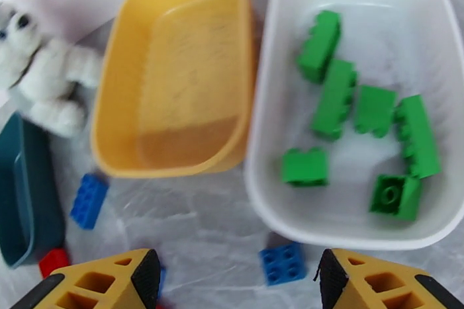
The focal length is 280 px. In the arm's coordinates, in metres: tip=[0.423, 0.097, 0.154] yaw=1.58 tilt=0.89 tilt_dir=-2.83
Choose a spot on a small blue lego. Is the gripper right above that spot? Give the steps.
Small blue lego: at (282, 263)
Spot straight below the gripper: (296, 241)
Gap right in the picture ≈ -0.011 m
Gap up in the picture ≈ -0.018 m
Picture right, in the arm's axes = (cos(yaw), sin(yaw)) = (cos(1.58), sin(1.58)) = (-0.009, 1.000)
Picture up, in the arm's axes = (-sin(yaw), cos(yaw)) = (-1.000, -0.009)
Move = gap right × picture right + gap up × picture up = -0.011 × (-0.009, 1.000) + (-0.018) × (-1.000, -0.009) = (0.018, -0.011) m
Target = tip + move = (0.423, 0.097) + (0.018, -0.011) = (0.441, 0.086) m
Distance to move = √(0.018² + (-0.011)²) = 0.021 m
Lined up (within 0.02 m)? 0.021 ≥ 0.02, so no
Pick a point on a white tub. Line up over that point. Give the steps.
White tub: at (259, 122)
Spot straight below the gripper: (296, 241)
Gap right in the picture ≈ -0.014 m
Gap up in the picture ≈ 0.083 m
Picture right, in the arm's axes = (cos(yaw), sin(yaw)) = (cos(1.58), sin(1.58)) = (-0.009, 1.000)
Picture up, in the arm's axes = (-sin(yaw), cos(yaw)) = (-1.000, -0.009)
Move = gap right × picture right + gap up × picture up = -0.014 × (-0.009, 1.000) + 0.083 × (-1.000, -0.009) = (-0.083, -0.015) m
Target = tip + move = (0.423, 0.097) + (-0.083, -0.015) = (0.340, 0.082) m
Distance to move = √((-0.083)² + (-0.015)²) = 0.084 m
Lined up to begin with (within 0.02 m)? 0.084 ≥ 0.02, so no
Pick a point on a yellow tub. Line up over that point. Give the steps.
Yellow tub: at (171, 69)
Spot straight below the gripper: (296, 241)
Gap right in the picture ≈ -0.134 m
Gap up in the picture ≈ 0.187 m
Picture right, in the arm's axes = (cos(yaw), sin(yaw)) = (cos(1.58), sin(1.58)) = (-0.009, 1.000)
Picture up, in the arm's axes = (-sin(yaw), cos(yaw)) = (-1.000, -0.009)
Move = gap right × picture right + gap up × picture up = -0.134 × (-0.009, 1.000) + 0.187 × (-1.000, -0.009) = (-0.186, -0.136) m
Target = tip + move = (0.423, 0.097) + (-0.186, -0.136) = (0.237, -0.039) m
Distance to move = √((-0.186)² + (-0.136)²) = 0.230 m
Lined up to begin with (within 0.02 m)? 0.230 ≥ 0.02, so no
